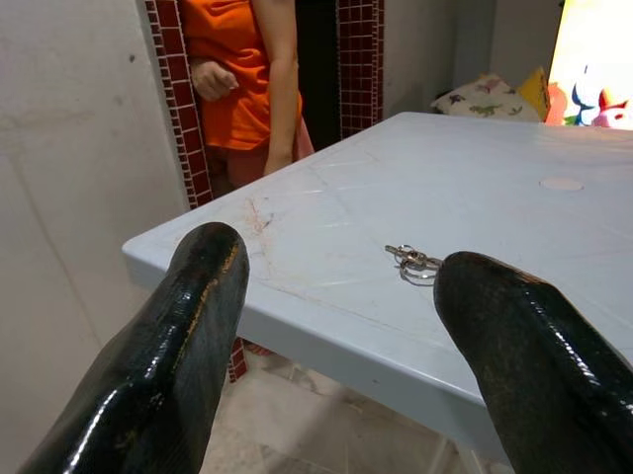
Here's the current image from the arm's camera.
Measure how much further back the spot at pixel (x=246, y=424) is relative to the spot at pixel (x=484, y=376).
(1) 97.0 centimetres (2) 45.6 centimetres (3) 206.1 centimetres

1

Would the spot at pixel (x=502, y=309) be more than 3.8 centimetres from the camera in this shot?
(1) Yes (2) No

1

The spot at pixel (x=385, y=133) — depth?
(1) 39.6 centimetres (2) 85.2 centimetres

2

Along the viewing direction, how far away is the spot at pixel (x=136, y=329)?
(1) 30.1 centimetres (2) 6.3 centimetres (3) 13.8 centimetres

2

